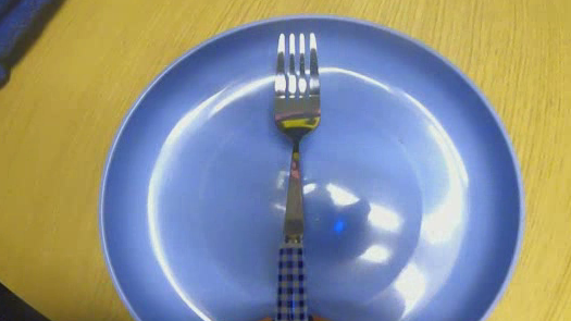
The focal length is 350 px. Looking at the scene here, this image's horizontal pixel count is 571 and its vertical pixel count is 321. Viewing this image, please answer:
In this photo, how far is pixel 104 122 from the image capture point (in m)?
0.20

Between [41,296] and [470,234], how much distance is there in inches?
10.39

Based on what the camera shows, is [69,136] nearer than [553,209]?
No

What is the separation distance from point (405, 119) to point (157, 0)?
197mm

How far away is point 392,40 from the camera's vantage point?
0.16m

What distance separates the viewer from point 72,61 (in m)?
0.22

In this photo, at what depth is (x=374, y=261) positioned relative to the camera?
0.504ft

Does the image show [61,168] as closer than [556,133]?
No

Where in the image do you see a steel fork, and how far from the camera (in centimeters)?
(295, 105), 16.5 centimeters

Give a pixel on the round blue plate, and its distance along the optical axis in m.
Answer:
(460,213), 0.153 m

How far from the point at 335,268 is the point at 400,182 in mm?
56

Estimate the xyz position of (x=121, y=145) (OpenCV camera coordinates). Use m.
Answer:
(-0.080, -0.009, 0.157)

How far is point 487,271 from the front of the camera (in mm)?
136

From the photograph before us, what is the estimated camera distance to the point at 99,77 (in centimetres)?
20.8

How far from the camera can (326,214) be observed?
0.530 ft

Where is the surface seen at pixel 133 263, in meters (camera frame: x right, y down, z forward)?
(-0.075, 0.057, 0.153)

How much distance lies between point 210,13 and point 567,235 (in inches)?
10.66

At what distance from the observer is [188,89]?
17.0 cm
